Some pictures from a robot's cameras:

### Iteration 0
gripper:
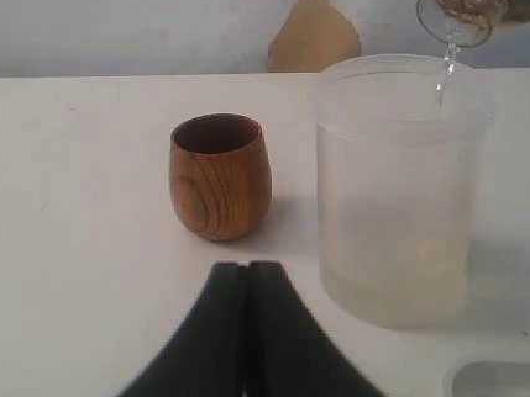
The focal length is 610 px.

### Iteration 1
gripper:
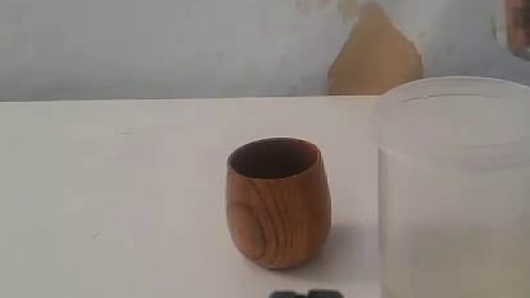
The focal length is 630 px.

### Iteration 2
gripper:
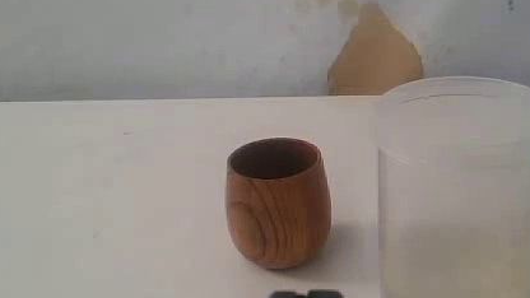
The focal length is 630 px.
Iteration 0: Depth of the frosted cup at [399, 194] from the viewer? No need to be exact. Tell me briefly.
Depth: 32 cm.
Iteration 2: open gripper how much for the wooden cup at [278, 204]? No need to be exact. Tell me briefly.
7 cm wide.
